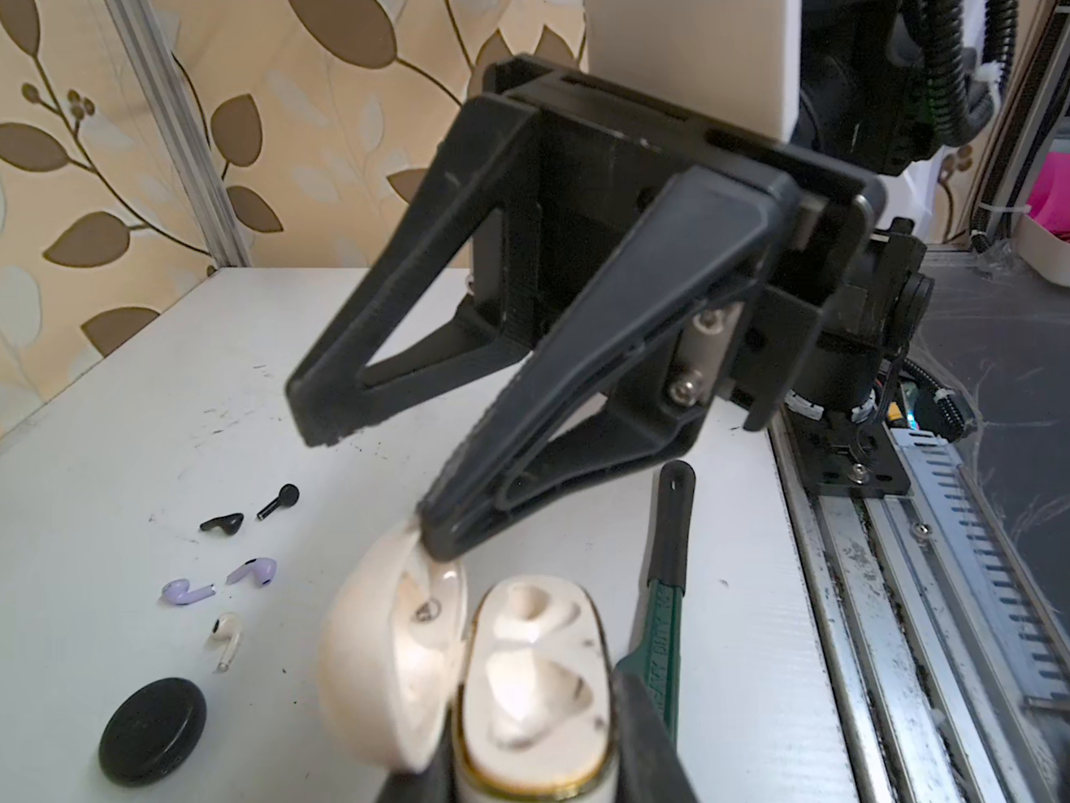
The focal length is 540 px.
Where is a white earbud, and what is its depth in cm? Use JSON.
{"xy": [225, 636], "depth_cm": 34.0}
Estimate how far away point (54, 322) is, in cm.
59.2
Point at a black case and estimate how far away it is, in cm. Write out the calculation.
Location: (152, 731)
Edge pixels: (122, 702), (183, 763)
Apparent size = sqrt((183 - 122)^2 + (763 - 702)^2) = 86 px
Real size: about 4.8 cm
Depth = focal length * real size / apparent size = 540 * 4.8 / 86 = 30.1 cm
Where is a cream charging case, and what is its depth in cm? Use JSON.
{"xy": [536, 693], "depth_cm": 7.5}
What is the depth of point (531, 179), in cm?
13.4
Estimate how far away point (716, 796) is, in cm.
25.9
